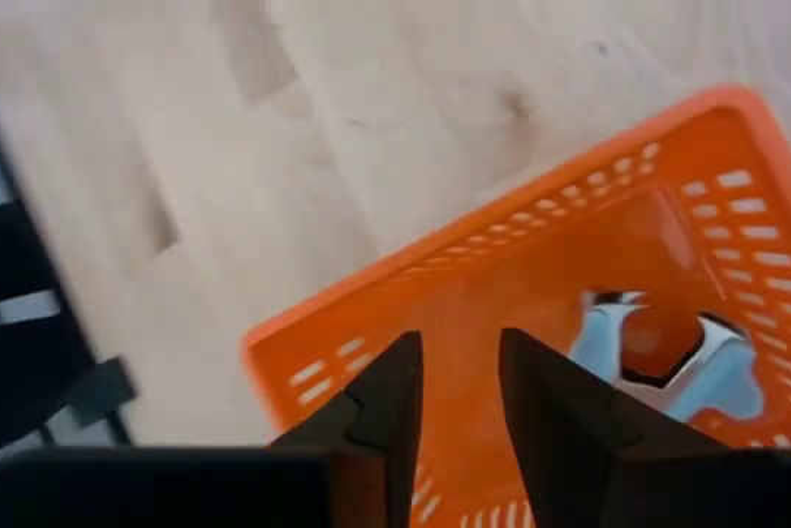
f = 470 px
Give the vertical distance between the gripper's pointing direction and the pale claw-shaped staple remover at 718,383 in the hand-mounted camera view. down by 26 mm
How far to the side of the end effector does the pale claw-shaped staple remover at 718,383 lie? right by 81 mm
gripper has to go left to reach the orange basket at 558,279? nope
